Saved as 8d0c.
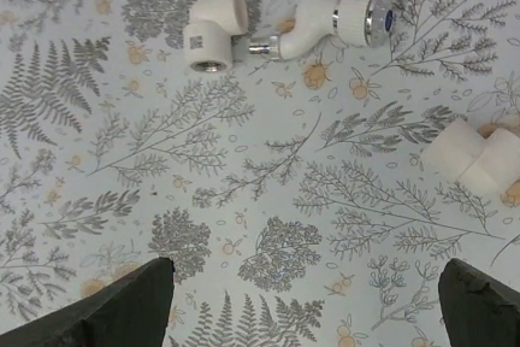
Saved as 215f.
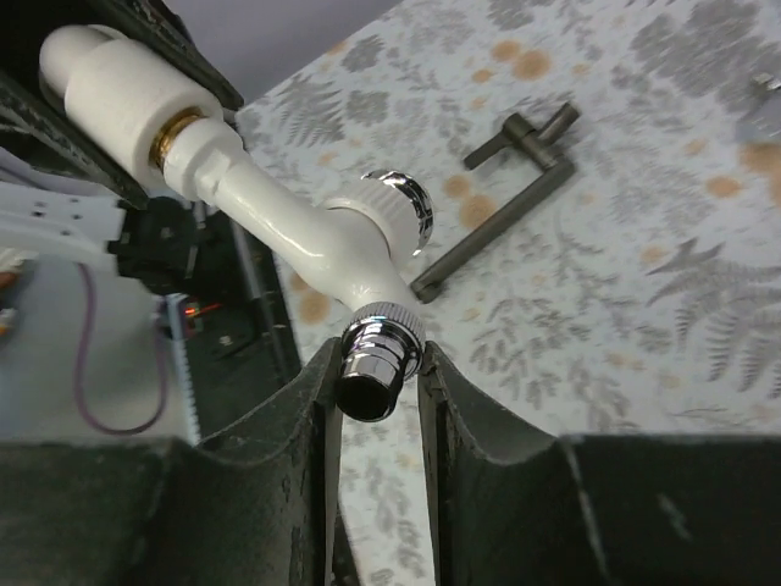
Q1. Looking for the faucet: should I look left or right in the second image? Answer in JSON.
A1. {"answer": "left"}

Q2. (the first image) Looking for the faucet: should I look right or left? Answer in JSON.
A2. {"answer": "right"}

